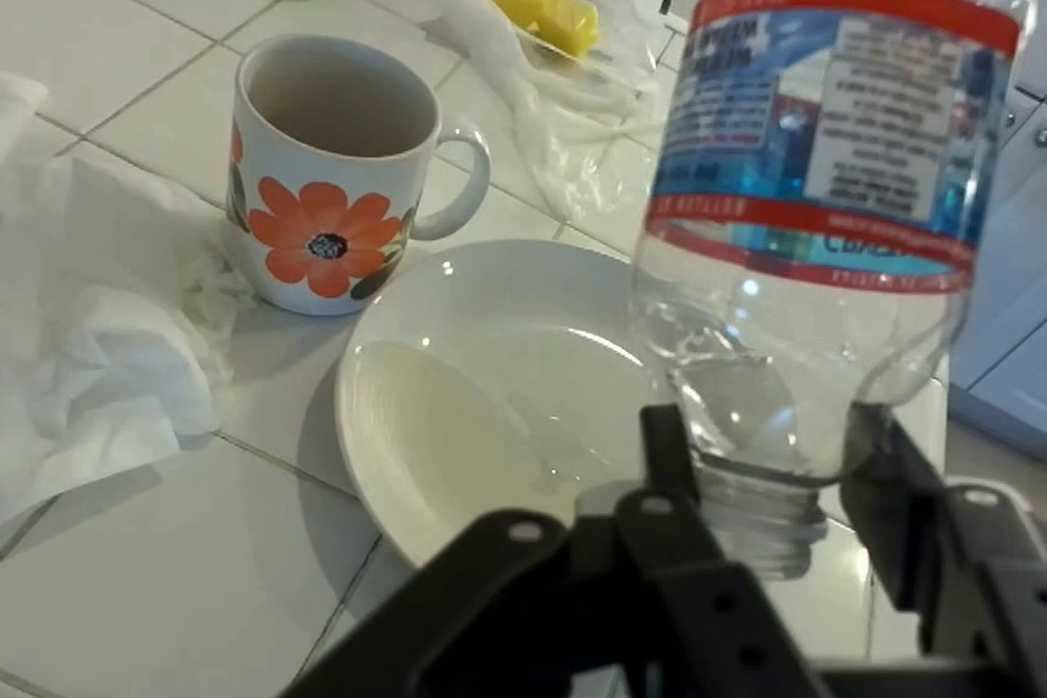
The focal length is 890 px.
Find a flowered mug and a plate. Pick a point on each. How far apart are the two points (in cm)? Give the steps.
Flowered mug: pixel (335, 132), depth ~ 40.4 cm
Plate: pixel (493, 379), depth ~ 42.9 cm
Gap across the image ~ 13.2 cm
Depth gap = 42.9 - 40.4 = 2.5 cm
Distance = sqrt(gap across the image**2 + depth gap**2) = sqrt(13.2**2 + 2.5**2) = 13.4 cm
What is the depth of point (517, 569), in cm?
10.9
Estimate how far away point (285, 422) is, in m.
0.376
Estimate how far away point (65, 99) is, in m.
0.452
